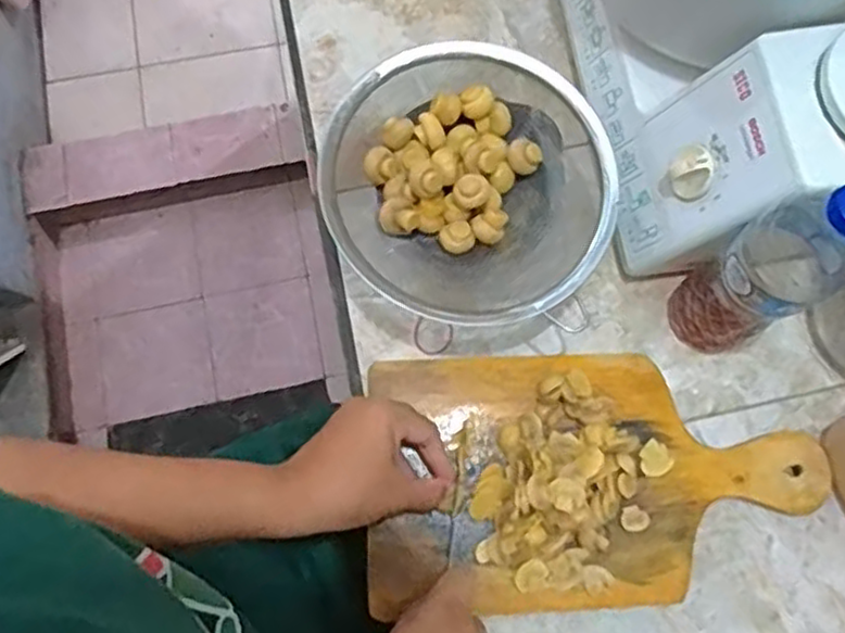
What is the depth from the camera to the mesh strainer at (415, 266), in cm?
58.9
